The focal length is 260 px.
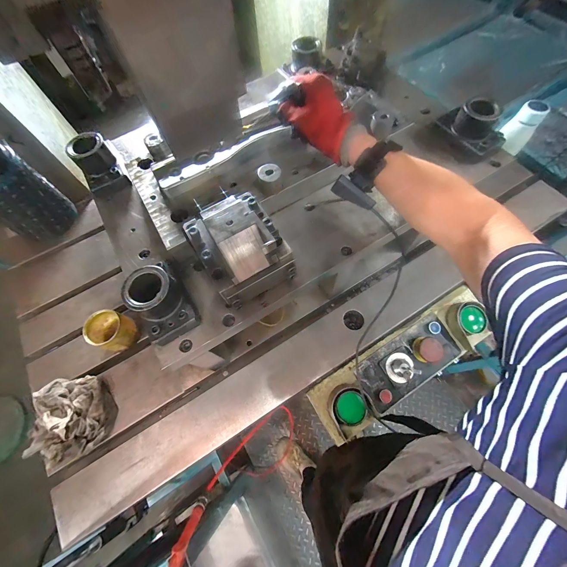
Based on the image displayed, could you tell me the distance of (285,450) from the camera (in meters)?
1.167

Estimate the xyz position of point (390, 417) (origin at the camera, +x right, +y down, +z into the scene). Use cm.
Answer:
(22.2, 27.9, 54.3)

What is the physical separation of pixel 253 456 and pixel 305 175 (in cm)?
123.4

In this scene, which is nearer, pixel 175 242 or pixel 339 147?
pixel 339 147

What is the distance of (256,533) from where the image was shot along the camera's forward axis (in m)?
0.864

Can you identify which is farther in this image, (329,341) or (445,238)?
(329,341)

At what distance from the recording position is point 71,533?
0.494 metres

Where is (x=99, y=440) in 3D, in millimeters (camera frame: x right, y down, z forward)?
(-391, 333, 554)

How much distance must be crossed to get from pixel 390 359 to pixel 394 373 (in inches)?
1.26

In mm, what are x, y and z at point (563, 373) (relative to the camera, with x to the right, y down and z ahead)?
(210, 67, 195)

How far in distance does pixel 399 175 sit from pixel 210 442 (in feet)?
2.000

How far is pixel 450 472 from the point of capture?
0.235m

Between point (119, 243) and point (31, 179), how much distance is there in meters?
0.324

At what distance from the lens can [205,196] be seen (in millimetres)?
465

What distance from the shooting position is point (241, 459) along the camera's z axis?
116.9 cm

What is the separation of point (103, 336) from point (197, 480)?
134.4 centimetres

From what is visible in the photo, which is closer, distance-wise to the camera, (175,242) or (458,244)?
(458,244)

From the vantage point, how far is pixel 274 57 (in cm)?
110.3

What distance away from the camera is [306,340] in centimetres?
64.4

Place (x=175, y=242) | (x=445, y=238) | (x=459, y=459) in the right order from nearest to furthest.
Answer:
(x=459, y=459) → (x=445, y=238) → (x=175, y=242)

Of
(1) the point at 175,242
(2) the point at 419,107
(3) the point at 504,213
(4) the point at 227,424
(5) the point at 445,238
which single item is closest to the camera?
(3) the point at 504,213

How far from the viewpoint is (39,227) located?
21.6 cm
